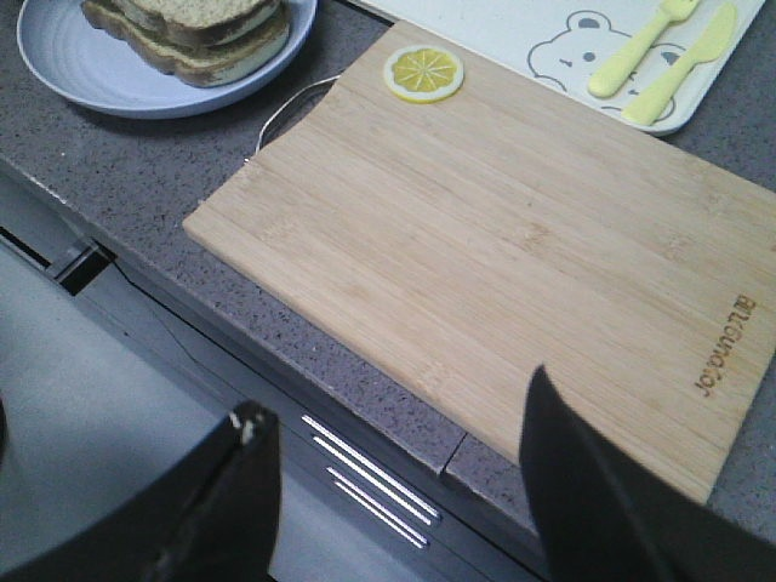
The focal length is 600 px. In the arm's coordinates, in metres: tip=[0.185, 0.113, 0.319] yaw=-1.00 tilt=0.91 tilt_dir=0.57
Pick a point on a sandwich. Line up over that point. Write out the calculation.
Sandwich: at (209, 43)
Going straight down, the gripper lands at: (401, 563)
Gap right in the picture ~ -0.129 m
Gap up in the picture ~ 0.335 m
Picture right, in the arm's axes = (cos(yaw), sin(yaw)) = (cos(-1.00), sin(-1.00)) = (0.540, -0.841)
Picture up, in the arm's axes = (-sin(yaw), cos(yaw)) = (0.841, 0.540)
Move = gap right * picture right + gap up * picture up = -0.129 * (0.540, -0.841) + 0.335 * (0.841, 0.540) = (0.212, 0.289) m
New position = tip + move = (0.185, 0.113) + (0.212, 0.289) = (0.397, 0.402) m
Length of the move = sqrt(0.212**2 + 0.289**2) = 0.358 m
Lined up before the move (within 0.02 m)? 0.358 >= 0.02, so no
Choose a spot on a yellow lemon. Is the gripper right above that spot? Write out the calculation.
Yellow lemon: at (424, 73)
Going straight down, the gripper lands at: (401, 563)
Gap right in the picture ~ 0.025 m
Gap up in the picture ~ 0.319 m
Picture right, in the arm's axes = (cos(yaw), sin(yaw)) = (cos(-1.00), sin(-1.00)) = (0.540, -0.841)
Picture up, in the arm's axes = (-sin(yaw), cos(yaw)) = (0.841, 0.540)
Move = gap right * picture right + gap up * picture up = 0.025 * (0.540, -0.841) + 0.319 * (0.841, 0.540) = (0.282, 0.151) m
New position = tip + move = (0.185, 0.113) + (0.282, 0.151) = (0.467, 0.264) m
Length of the move = sqrt(0.282**2 + 0.151**2) = 0.320 m
Lined up (within 0.02 m)? 0.320 >= 0.02, so no
